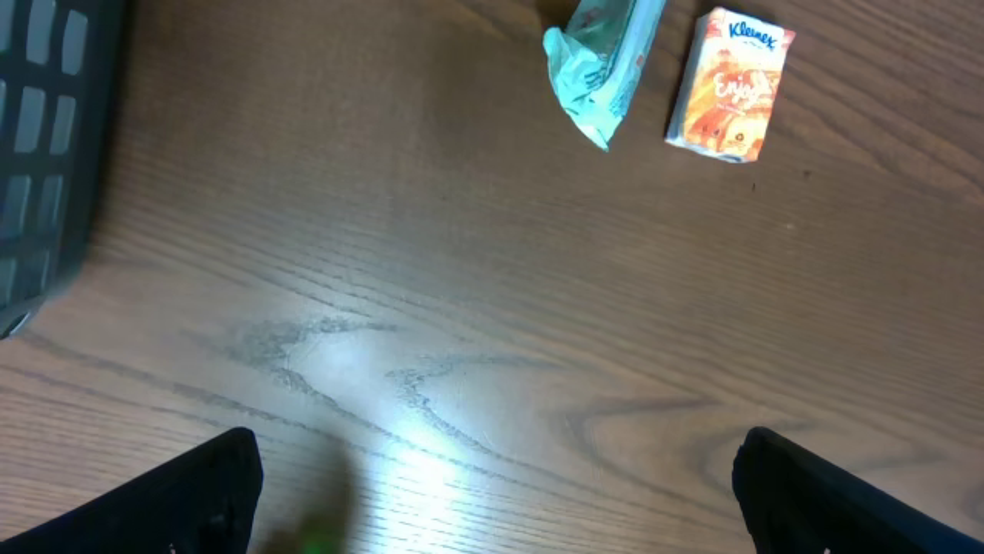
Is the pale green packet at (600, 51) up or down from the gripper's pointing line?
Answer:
Move the gripper up.
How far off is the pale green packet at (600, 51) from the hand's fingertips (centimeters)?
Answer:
Estimated at 23.6 centimetres.
